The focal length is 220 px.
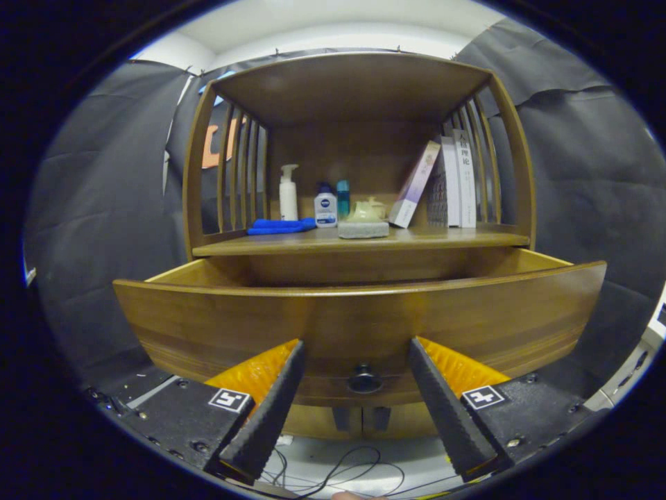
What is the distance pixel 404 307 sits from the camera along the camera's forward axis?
135 mm

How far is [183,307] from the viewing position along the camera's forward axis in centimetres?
15.4

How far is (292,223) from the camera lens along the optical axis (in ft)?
1.653

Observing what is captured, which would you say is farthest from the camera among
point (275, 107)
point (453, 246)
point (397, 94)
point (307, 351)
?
point (275, 107)

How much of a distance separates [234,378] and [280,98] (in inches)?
22.87

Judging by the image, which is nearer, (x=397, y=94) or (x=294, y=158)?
(x=397, y=94)

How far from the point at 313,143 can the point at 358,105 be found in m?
0.189

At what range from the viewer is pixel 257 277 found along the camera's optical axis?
440mm

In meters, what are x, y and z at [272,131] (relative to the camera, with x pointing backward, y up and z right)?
(-0.591, 0.426, -0.200)

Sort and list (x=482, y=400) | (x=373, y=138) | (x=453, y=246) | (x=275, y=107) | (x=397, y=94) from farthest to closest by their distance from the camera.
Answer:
(x=373, y=138) → (x=275, y=107) → (x=397, y=94) → (x=453, y=246) → (x=482, y=400)

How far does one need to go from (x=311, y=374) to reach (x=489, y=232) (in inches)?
14.65

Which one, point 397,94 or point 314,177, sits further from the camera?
point 314,177

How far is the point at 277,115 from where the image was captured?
0.494 m

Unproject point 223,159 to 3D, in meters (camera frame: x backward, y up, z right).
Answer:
(-0.392, 0.217, -0.237)

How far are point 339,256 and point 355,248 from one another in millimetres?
132

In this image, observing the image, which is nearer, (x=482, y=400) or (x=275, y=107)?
(x=482, y=400)

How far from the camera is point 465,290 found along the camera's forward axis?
0.421 feet

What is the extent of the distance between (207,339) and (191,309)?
0.034 m

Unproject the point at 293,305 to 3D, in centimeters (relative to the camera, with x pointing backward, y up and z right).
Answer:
(-14.2, -4.1, -2.7)

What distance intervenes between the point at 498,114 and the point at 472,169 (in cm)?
76.8

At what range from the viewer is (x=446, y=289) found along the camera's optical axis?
5.10 inches

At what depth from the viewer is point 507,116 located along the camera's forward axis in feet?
0.730

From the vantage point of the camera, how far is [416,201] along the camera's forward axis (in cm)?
44.4
